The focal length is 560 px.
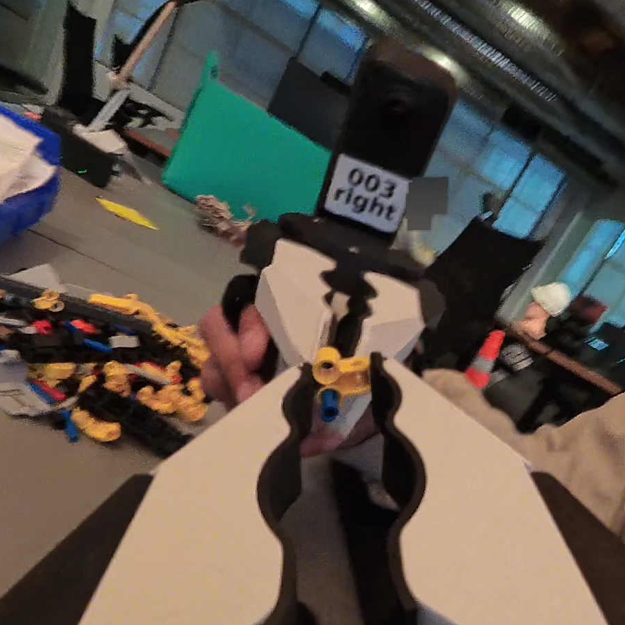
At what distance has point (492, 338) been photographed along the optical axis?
2.132 meters

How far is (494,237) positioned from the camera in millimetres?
1412

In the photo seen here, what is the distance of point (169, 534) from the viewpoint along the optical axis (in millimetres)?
79

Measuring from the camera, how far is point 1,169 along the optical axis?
21.50 inches

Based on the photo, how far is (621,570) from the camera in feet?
0.226

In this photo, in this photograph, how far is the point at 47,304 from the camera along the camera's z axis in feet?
1.325

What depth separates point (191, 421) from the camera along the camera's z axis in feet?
1.337

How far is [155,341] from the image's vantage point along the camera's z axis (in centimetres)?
45.6

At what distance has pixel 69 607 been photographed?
0.068m
